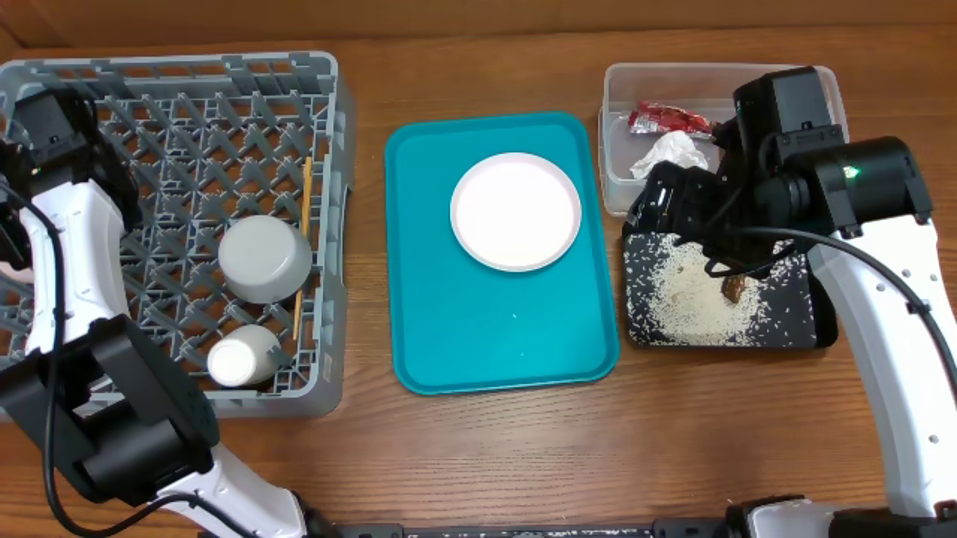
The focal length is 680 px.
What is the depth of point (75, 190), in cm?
56.0
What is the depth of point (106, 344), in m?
0.449
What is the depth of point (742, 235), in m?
0.573
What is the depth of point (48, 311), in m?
0.481
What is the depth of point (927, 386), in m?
0.404
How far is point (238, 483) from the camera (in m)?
0.587
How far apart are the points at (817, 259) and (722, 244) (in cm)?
14.3
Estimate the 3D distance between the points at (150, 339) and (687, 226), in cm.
44.5
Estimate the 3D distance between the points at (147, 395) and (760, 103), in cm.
49.6
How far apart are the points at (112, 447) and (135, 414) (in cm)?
2.6
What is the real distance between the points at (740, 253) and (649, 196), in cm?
9.7
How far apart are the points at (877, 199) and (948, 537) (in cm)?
20.2
